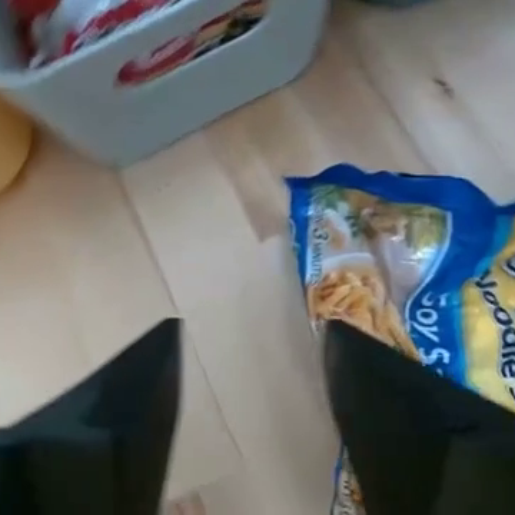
Q: Ignoring the half of the frame that the part of the white bin at (120, 122) is missing from, which half remains to look at, left or right?
A: Left
Q: If the goal is to get the white bin at (120, 122) nearer the photo's vertical midline, should I tap its right or left side?
A: Left
Q: Suppose someone nudged the packet at (467, 278) closer to the gripper. In the camera's view, would it shift left or right?
A: Left
Q: If the arm jogs its gripper a bit to the right in the camera image, does that move it toward or away from the packet at (467, 278)?
A: Toward
